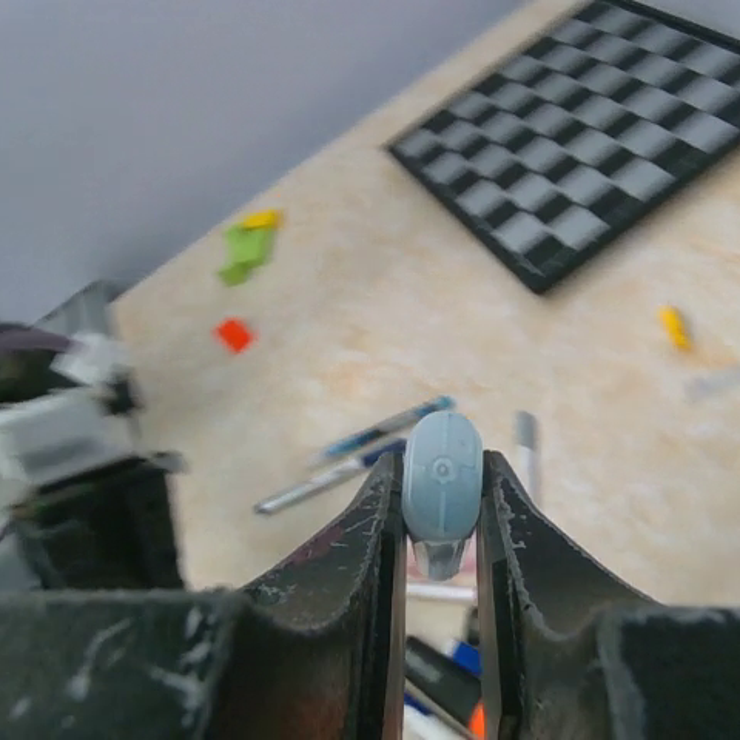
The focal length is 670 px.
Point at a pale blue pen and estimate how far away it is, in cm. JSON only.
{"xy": [443, 455], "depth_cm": 11.5}
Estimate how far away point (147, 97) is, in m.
0.768
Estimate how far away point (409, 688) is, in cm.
43.3
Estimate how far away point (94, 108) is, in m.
0.752
